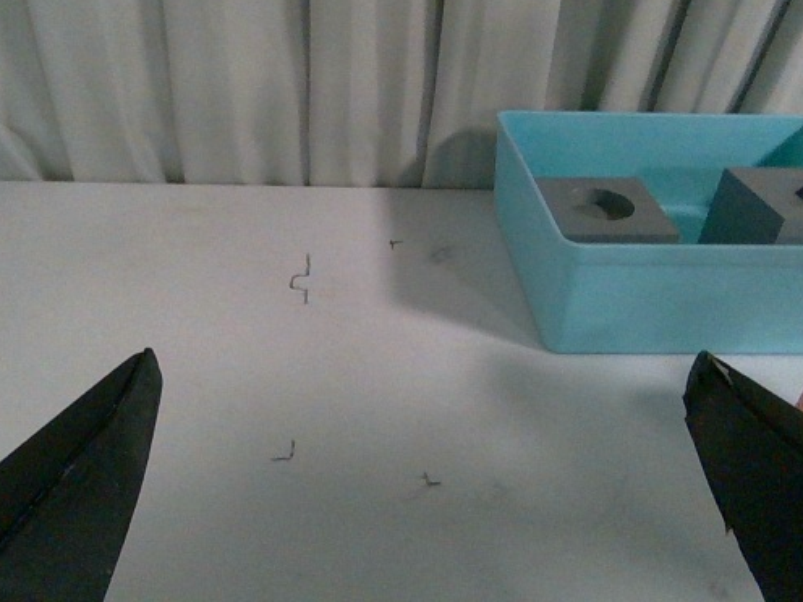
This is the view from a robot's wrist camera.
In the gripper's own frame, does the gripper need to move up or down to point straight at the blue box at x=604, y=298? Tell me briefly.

Shift down.

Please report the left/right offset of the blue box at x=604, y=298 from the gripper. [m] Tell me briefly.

My estimate is 0.17 meters to the right.

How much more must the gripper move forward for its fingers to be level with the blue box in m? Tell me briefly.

Roughly 0.28 meters.

